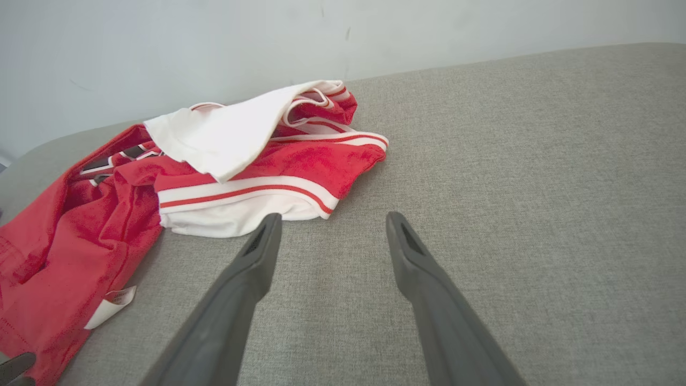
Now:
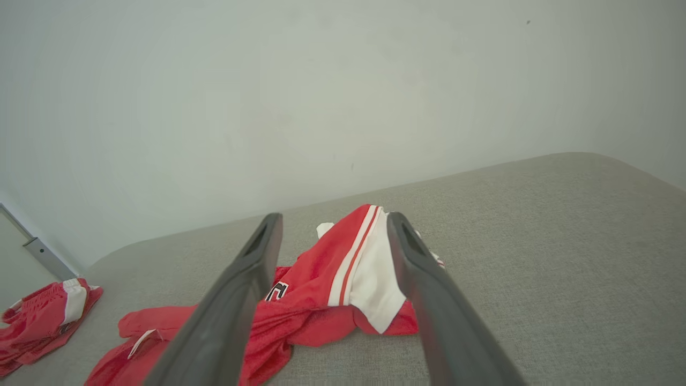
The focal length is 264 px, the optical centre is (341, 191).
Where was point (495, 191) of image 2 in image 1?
[578, 95]
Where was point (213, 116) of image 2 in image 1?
out of view
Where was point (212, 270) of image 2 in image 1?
hidden
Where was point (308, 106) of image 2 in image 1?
out of view
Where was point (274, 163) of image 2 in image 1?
[229, 23]
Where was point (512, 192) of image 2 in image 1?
[604, 99]
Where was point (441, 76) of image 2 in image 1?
out of view
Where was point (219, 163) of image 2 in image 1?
[146, 21]
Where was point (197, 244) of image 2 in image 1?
hidden
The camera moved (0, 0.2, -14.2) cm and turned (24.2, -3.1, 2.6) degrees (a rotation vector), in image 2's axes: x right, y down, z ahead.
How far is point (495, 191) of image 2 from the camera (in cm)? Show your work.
In image 1: (578, 95)
Lens distortion: too large to triangulate
Depth ≈ 36.9 cm
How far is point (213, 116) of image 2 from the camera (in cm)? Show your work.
In image 1: out of view, so can't triangulate
Depth ≈ 59.2 cm
